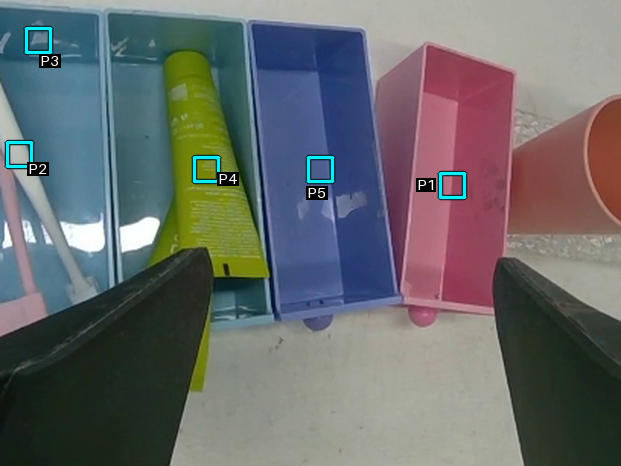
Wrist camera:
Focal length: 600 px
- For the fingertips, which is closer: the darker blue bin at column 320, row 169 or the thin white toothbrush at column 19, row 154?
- Should be the thin white toothbrush.
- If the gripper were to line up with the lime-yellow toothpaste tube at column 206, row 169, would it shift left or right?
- My answer: left.
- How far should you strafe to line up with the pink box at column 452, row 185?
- About 65 mm to the right.
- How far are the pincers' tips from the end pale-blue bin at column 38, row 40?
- Around 261 mm, I'd say.
